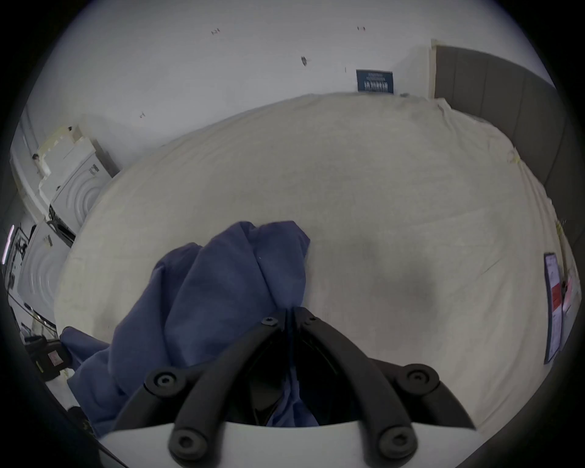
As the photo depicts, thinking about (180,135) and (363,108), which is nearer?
(363,108)

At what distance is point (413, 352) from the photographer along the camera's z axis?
0.288 feet

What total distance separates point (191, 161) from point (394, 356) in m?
0.495

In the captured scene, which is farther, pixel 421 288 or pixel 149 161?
pixel 149 161

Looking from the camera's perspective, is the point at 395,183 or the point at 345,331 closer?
the point at 345,331

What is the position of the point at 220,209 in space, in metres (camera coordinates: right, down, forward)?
(-0.095, -0.033, 0.214)

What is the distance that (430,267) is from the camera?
0.119 m

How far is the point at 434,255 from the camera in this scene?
0.123 meters

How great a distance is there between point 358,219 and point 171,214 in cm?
27.7

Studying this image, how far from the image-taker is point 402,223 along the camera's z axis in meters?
0.149

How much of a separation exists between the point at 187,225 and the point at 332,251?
0.636 feet

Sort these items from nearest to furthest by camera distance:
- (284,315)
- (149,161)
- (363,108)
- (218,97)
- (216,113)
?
(284,315) < (363,108) < (149,161) < (218,97) < (216,113)

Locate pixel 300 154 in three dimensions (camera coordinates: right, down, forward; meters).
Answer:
(0.012, -0.123, 0.250)

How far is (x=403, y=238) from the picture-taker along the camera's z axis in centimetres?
14.1

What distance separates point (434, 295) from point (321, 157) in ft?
0.730

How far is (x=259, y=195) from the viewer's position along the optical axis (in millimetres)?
212

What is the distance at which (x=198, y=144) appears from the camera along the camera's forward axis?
17.43 inches

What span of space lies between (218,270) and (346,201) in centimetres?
14.1

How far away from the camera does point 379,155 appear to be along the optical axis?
0.215m

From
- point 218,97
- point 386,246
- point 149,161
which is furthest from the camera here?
point 218,97

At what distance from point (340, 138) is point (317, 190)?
5.63 inches

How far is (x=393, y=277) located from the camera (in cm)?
12.4

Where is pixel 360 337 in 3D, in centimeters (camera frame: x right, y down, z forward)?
(4.9, 7.5, 10.6)
